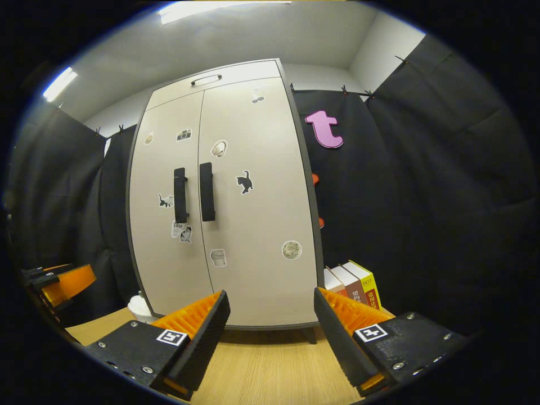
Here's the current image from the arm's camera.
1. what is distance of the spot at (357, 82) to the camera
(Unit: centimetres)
127.5 cm.
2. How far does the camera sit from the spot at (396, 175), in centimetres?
83.3 cm.
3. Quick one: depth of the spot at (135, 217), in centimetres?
44.5 cm.
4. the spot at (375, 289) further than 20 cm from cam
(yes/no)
Yes.
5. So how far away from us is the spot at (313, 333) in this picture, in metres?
0.402 m.
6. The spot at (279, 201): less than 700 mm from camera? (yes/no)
Yes.
